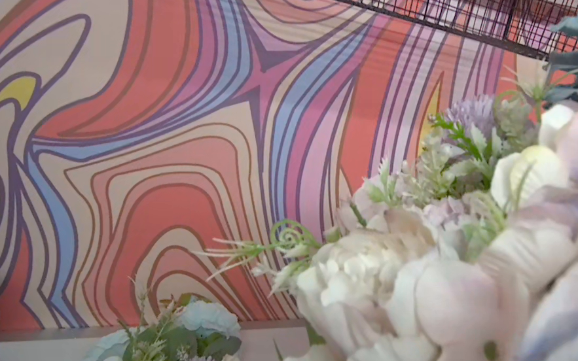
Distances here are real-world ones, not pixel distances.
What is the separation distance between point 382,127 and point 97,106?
0.310m

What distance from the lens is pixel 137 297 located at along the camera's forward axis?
1.910 feet

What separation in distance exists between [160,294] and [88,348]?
8.6 cm

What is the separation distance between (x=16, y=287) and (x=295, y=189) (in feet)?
0.995

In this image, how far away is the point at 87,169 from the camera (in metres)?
0.534

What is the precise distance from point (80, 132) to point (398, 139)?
1.149 ft

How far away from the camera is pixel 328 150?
558 millimetres

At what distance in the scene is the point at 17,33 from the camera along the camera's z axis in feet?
1.604

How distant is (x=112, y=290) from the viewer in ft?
1.888

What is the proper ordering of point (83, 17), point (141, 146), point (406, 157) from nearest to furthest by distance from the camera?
1. point (83, 17)
2. point (141, 146)
3. point (406, 157)

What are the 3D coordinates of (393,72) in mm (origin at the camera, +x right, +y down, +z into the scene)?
(133, -128, 535)

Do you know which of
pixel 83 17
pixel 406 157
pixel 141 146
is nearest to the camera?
pixel 83 17

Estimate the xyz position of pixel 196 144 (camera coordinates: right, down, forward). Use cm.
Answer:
(-9.4, -3.8, 53.9)

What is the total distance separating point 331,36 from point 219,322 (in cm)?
31.6

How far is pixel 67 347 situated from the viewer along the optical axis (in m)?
0.531

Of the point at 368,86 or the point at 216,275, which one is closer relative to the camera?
the point at 368,86

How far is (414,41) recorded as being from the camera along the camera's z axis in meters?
0.526

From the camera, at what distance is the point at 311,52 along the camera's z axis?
0.519m

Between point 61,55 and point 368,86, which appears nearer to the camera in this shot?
point 61,55

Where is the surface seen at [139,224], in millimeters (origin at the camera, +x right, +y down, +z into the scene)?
(-156, 46, 558)

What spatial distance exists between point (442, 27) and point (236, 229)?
1.130 feet

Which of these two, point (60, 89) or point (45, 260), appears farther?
point (45, 260)

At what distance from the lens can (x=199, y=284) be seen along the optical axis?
587mm
